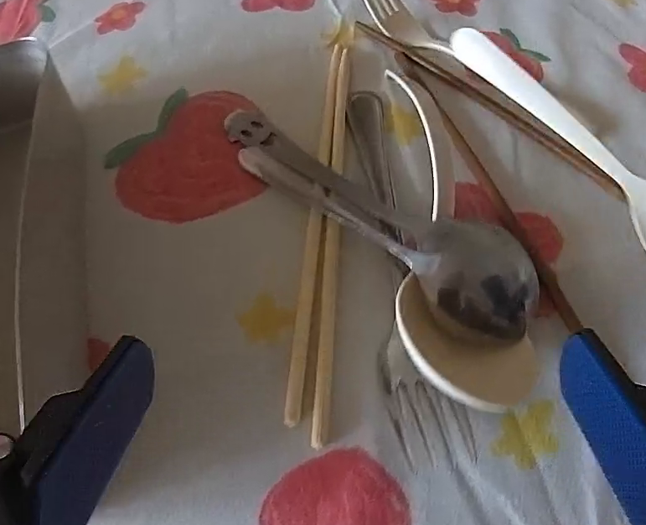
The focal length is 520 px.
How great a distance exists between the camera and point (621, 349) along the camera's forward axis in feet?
0.583

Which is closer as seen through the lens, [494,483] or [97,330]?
[494,483]

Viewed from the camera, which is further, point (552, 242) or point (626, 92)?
point (626, 92)

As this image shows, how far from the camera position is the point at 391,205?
213mm

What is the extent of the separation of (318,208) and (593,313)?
12.1cm

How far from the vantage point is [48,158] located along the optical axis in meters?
0.183

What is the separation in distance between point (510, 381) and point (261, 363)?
0.087m

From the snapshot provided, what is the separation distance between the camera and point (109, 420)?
3.72 inches

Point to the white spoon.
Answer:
[581,138]

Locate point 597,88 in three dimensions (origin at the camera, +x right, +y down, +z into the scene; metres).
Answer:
(0.151, -0.092, 0.243)

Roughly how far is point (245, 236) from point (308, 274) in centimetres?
3.2

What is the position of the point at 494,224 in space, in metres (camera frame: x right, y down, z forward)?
(0.066, -0.014, 0.191)

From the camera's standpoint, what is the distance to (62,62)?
10.63 inches

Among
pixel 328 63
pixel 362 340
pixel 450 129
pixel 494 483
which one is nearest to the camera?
pixel 494 483

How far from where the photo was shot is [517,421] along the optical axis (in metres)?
0.169

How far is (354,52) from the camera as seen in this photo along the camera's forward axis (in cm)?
26.0

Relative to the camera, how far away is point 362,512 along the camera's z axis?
0.158m

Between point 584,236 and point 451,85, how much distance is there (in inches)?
4.03
